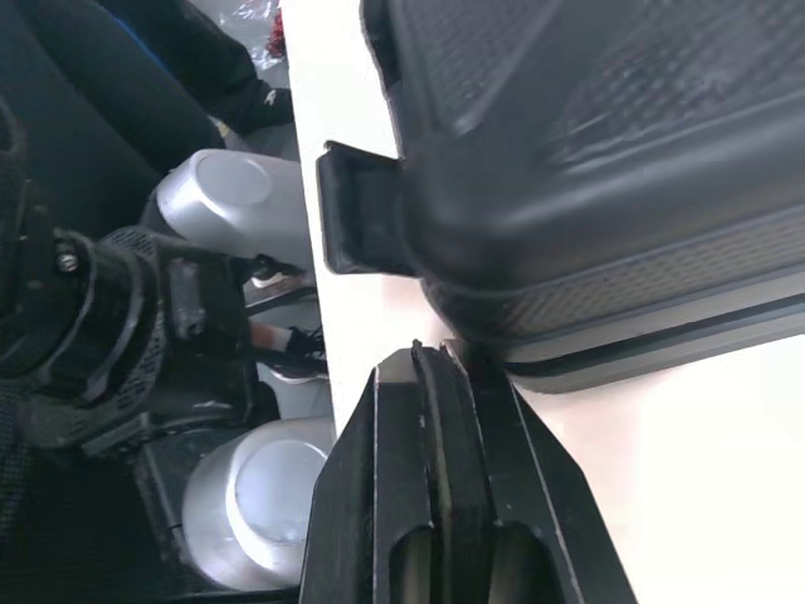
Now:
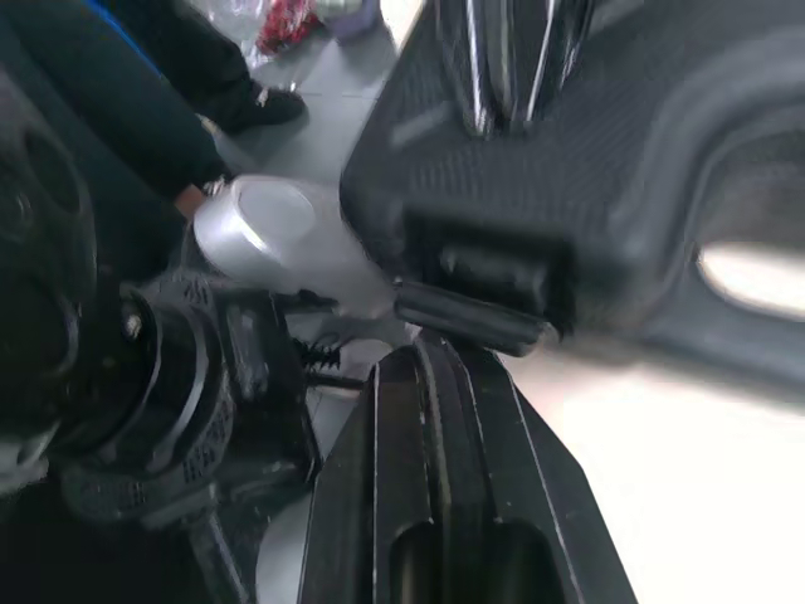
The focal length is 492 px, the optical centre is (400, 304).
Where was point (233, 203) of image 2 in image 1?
[191, 170]
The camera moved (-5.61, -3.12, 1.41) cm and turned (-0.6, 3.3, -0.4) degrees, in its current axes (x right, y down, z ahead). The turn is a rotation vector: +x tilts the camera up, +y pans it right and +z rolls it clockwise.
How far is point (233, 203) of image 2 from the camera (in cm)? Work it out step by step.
Match in image 1: (191, 170)
Lens distortion: small
With the camera's turn undone = (191, 170) rotated by (0.6, -3.3, 0.4) degrees = (157, 159)
Shift in x = 157 - 233 = -76 px
Pixels from centre = 157 - 400 = -243 px
Depth = (focal length * move right - pixels from centre * move ahead) / shift = (492 * (-5.61) - (-243) * 1.41) / (-76) = (-2760.12 - (-342.63)) / (-76) = -2417.49 / (-76) = 31.8 cm
